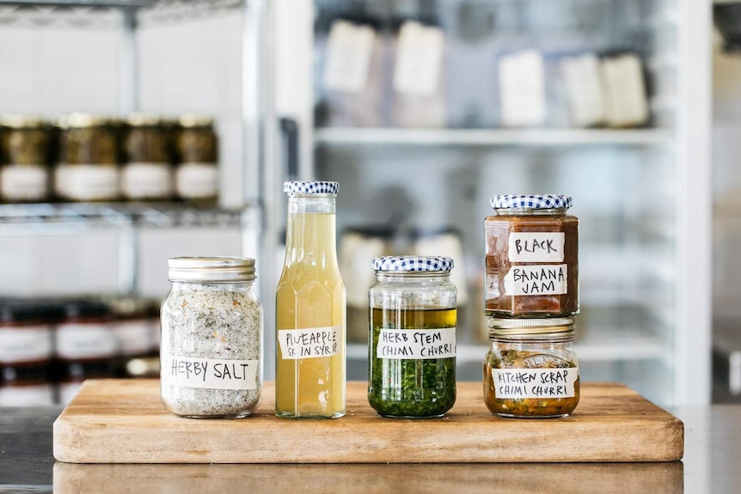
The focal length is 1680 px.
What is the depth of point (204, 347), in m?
1.332
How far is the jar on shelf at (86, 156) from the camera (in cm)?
213.1
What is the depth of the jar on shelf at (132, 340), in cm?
212.3
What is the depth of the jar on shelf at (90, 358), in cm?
206.5
